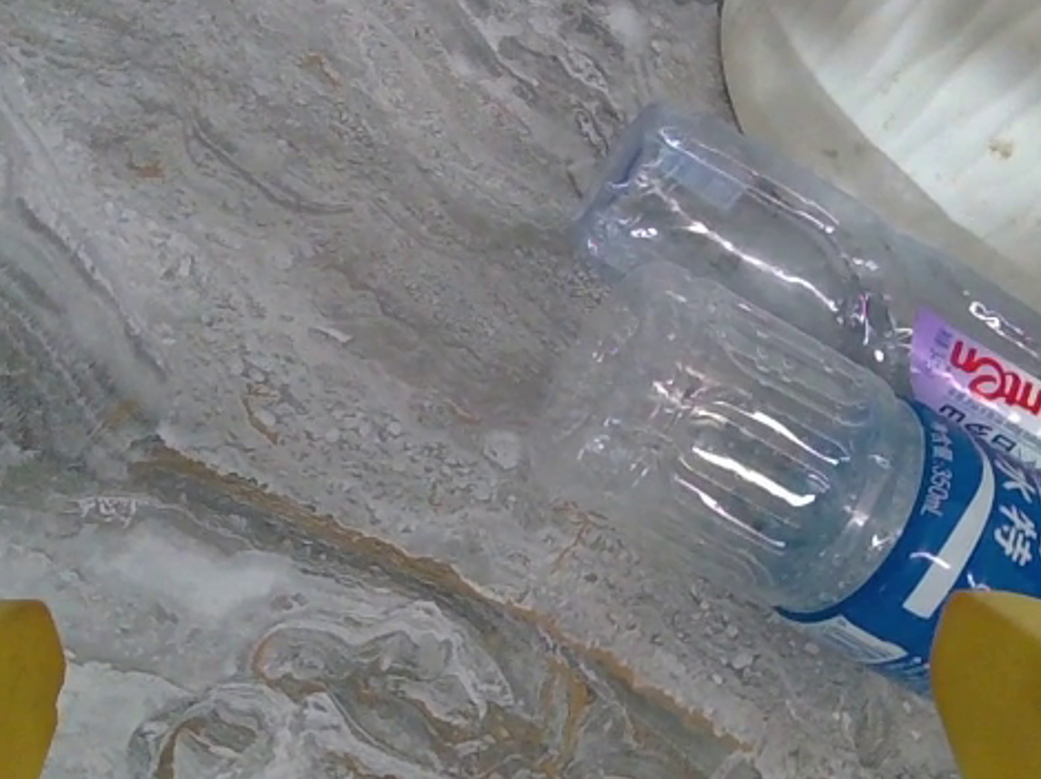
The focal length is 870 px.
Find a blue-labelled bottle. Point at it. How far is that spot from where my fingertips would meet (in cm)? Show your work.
Where the fingertips would meet: pixel (491, 646), depth ~ 9.3 cm
Blue-labelled bottle: pixel (762, 467), depth ~ 18.6 cm
Forward = object depth - fingertip depth = 18.6 - 9.3 = 9.3 cm
Right of the fingertips ~ 5.9 cm
Down from the fingertips ~ -0.3 cm
Straight-line distance = sqrt(forward**2 + right**2 + down**2) = sqrt(9.3**2 + 5.9**2 + (-0.3)**2) = 11.0 cm
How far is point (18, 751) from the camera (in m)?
0.086
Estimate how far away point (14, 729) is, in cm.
8.6
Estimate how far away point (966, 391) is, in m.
0.225
